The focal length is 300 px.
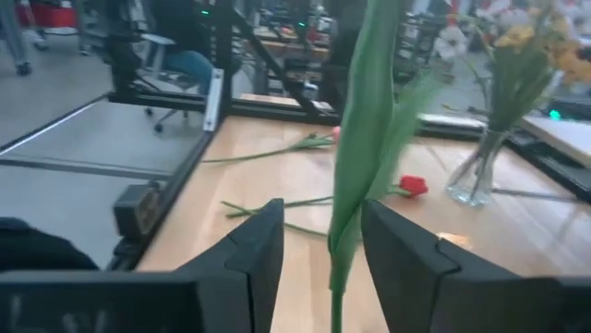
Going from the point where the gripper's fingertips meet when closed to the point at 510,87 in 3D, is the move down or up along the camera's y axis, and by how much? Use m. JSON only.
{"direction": "up", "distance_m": 0.124}

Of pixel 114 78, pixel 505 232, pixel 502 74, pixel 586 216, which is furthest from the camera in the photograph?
pixel 114 78

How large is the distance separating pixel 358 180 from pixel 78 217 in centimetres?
174.2

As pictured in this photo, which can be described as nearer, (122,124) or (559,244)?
(559,244)

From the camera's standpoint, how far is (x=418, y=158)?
2.077ft

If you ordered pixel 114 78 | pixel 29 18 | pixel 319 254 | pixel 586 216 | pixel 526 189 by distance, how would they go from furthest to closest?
pixel 29 18 > pixel 114 78 > pixel 526 189 > pixel 586 216 > pixel 319 254

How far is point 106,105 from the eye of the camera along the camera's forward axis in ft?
8.974

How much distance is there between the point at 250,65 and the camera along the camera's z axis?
0.680 metres

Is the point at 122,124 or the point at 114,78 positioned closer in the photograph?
the point at 114,78

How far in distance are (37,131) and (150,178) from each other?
3.577 feet

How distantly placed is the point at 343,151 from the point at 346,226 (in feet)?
0.101

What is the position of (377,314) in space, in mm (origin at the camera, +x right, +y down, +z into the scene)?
(83, 150, 301)

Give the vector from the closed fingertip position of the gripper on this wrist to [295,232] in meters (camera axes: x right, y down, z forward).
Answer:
(-0.010, 0.070, 0.284)

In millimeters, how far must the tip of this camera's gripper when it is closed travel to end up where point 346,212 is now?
17

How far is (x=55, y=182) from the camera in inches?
65.89

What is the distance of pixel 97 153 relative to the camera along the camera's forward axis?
199.7 cm

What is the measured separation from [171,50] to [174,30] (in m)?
0.141

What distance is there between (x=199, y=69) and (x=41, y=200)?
1.284 metres

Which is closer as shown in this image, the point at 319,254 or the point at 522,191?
the point at 319,254

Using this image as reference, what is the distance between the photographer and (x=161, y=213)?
1.274 ft

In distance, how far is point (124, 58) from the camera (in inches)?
26.54

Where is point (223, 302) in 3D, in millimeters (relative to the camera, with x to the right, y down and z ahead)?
(-11, 21, 47)

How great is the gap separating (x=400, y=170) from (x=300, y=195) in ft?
0.747

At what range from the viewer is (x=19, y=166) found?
69.92 inches

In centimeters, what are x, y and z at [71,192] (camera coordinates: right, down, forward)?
(-121.6, 15.0, 161.7)

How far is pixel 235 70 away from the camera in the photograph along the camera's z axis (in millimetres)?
683

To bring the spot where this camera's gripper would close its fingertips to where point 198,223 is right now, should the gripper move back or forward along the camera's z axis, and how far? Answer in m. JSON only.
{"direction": "forward", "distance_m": 0.279}
